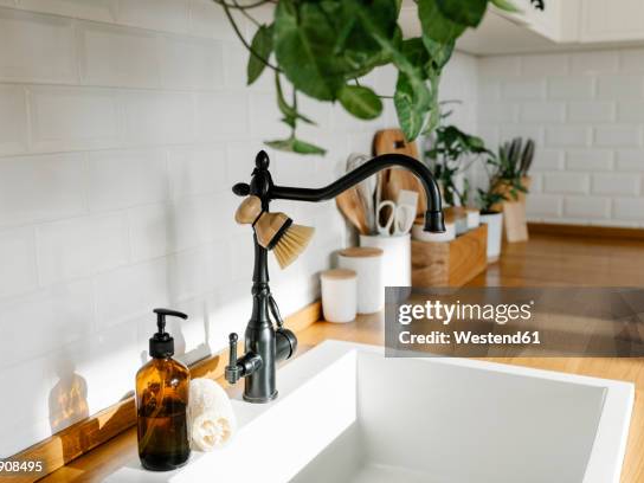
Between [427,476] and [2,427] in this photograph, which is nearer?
[2,427]

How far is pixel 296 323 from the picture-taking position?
4.54 ft

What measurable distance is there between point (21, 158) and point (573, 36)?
1804mm

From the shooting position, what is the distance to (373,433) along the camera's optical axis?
46.6 inches

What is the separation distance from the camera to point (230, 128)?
1.18 meters

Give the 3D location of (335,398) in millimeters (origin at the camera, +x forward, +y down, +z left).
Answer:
(1132, 240, -21)

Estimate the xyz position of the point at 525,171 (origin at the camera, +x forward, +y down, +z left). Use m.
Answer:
(2.46, -0.23, -0.68)

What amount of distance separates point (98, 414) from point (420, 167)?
1.67 feet

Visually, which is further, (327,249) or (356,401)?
(327,249)

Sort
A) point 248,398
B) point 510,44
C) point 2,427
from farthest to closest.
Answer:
point 510,44, point 248,398, point 2,427

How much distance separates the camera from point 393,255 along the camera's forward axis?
157cm

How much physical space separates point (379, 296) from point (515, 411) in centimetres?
49

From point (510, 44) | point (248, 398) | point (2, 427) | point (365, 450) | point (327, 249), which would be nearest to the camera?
point (2, 427)

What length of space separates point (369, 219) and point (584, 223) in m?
1.14

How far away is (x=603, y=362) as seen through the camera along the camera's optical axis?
126 centimetres

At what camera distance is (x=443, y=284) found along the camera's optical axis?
1.69 m

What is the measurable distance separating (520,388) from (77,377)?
613mm

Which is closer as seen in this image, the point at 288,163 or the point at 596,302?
the point at 288,163

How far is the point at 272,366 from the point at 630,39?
1658 millimetres

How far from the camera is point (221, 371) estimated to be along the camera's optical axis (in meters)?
1.15

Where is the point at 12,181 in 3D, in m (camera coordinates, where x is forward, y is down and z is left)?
(0.79, -0.06, 0.33)

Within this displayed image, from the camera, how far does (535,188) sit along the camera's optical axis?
8.39 feet

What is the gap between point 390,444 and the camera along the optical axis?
1168 millimetres
